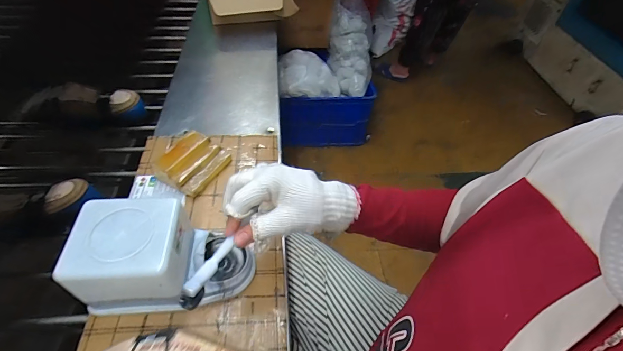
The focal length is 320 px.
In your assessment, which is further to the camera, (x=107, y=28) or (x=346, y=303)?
(x=107, y=28)

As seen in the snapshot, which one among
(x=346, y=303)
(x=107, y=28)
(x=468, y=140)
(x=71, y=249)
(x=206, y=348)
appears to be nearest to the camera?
(x=206, y=348)

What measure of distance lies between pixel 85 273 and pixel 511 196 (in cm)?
37.5

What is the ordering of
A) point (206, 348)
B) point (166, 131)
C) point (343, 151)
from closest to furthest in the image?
point (206, 348) < point (166, 131) < point (343, 151)

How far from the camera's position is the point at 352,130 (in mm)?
1704

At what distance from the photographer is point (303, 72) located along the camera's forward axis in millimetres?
1443

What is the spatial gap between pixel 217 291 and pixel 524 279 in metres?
0.315

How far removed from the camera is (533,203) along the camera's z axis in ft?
0.704

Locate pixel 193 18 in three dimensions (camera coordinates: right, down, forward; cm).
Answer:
(-38.2, -50.5, 101.9)

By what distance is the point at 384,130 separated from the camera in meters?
1.925

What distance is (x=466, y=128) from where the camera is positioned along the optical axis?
2030mm

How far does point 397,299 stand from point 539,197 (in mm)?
363

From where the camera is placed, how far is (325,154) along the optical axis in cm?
174.3

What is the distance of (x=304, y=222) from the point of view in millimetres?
329

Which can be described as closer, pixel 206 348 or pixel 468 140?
pixel 206 348

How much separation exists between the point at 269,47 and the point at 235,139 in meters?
0.371

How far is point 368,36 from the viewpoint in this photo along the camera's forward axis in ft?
5.504

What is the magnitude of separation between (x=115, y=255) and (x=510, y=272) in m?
0.340

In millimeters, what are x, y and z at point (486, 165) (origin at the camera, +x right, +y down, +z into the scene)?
(982, -56, 1855)

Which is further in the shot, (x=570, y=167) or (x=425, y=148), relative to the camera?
(x=425, y=148)

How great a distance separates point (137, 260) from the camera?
315mm

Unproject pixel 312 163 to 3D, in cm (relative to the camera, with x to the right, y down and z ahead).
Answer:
(0.2, -6.4, 170.6)

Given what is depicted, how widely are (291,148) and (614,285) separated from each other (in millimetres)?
1572
